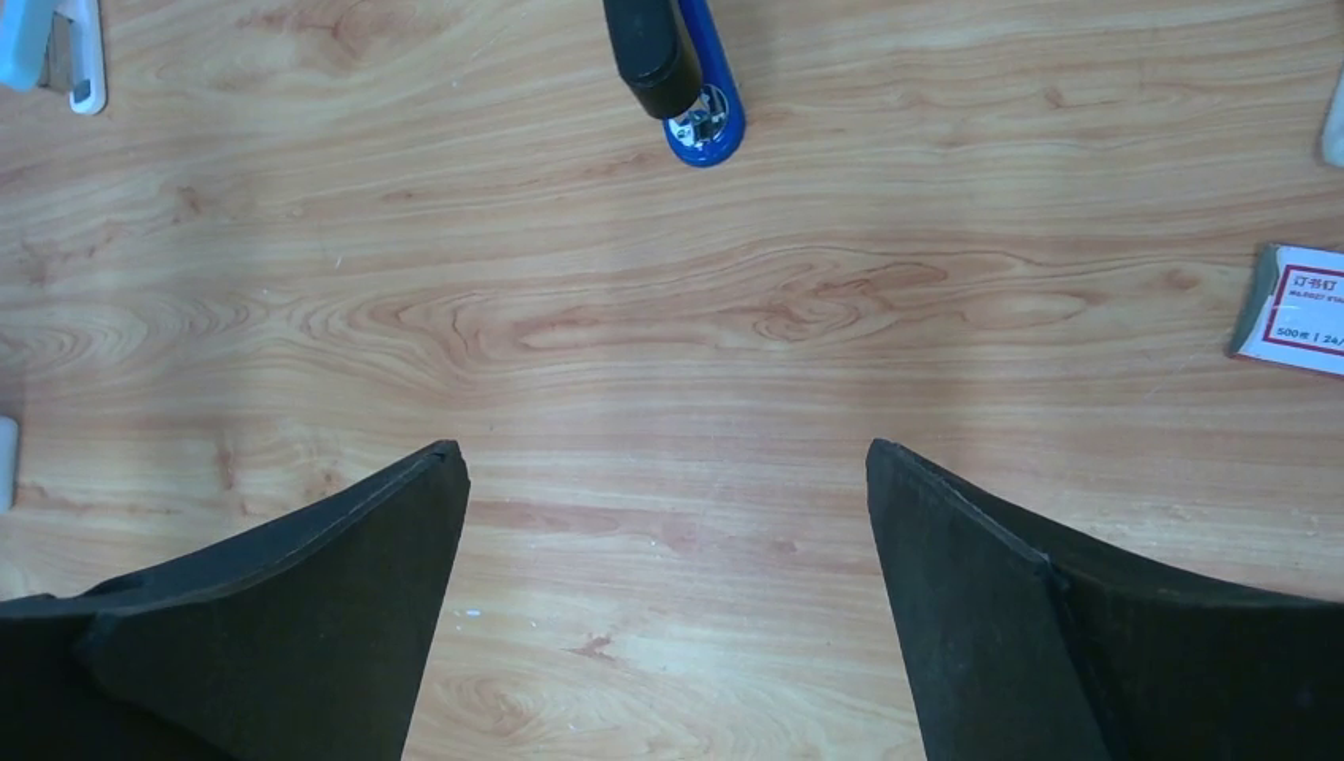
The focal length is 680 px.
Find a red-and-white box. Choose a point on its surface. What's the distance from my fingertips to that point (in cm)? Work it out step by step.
Where the fingertips would meet: at (637, 459), depth ≈ 14.9 cm
Red-and-white box: at (1290, 325), depth ≈ 22.7 cm
Ahead = object depth − fingertip depth = 22.7 − 14.9 = 7.8 cm
Right of the fingertips ≈ 21.7 cm
Down from the fingertips ≈ -3.5 cm
Straight-line distance = √(ahead² + right² + down²) = √(7.8² + 21.7² + (-3.5)²) = 23.3 cm
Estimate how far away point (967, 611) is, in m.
0.098
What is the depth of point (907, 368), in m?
0.282
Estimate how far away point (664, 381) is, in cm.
32.4
